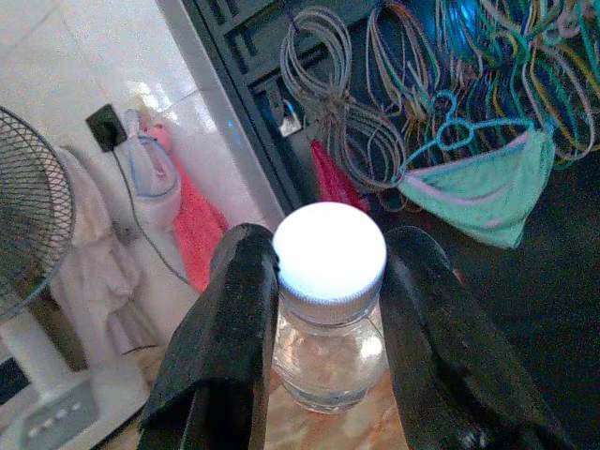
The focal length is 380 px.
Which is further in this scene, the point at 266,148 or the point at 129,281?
the point at 129,281

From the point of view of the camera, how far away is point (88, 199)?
71.7 centimetres

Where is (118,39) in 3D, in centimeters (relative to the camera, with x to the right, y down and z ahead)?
(-34.9, -35.2, 72.6)

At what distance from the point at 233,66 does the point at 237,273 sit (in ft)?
2.253

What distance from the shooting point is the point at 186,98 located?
2.358ft

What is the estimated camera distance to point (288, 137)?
2.367 feet

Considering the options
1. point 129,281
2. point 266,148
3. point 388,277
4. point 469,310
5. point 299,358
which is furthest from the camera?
point 129,281

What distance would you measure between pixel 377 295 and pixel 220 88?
2.368 feet

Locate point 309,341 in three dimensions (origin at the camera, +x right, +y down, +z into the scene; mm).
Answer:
(2, 34, 109)

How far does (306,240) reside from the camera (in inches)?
3.75

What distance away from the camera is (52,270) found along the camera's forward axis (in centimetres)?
59.6

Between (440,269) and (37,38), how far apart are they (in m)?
0.986

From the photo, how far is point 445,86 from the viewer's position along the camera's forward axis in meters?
0.580

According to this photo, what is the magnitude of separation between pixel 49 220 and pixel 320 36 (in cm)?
53.8

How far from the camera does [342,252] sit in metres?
0.092

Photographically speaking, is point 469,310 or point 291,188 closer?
point 469,310

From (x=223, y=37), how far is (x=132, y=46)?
190mm

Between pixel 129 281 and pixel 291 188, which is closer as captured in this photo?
pixel 291 188

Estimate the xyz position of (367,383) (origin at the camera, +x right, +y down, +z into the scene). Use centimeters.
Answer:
(2.1, 5.0, 11.9)

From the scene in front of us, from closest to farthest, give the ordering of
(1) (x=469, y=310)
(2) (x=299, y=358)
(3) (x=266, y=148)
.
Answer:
1. (1) (x=469, y=310)
2. (2) (x=299, y=358)
3. (3) (x=266, y=148)

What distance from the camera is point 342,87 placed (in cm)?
64.3

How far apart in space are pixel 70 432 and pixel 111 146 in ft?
1.699

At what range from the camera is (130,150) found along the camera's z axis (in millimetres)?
713
